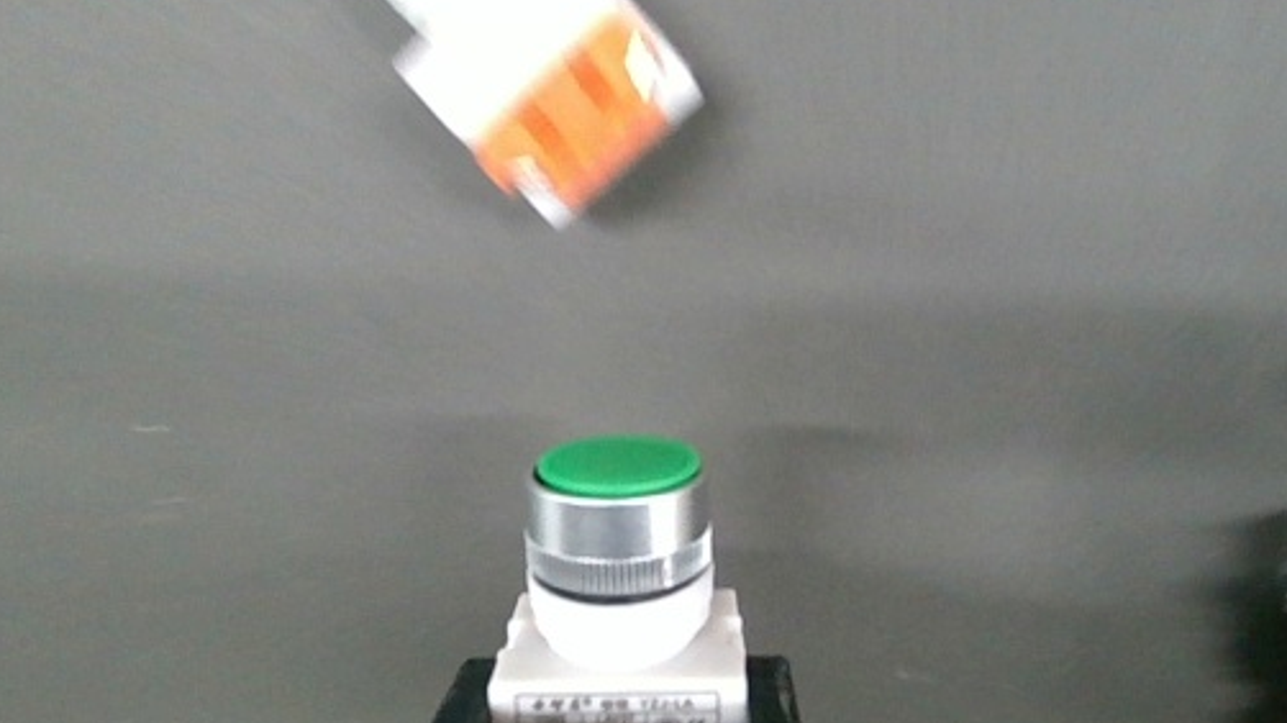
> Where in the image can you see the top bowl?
Not found
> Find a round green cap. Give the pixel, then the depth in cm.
(619, 467), 15 cm
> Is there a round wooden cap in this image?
No
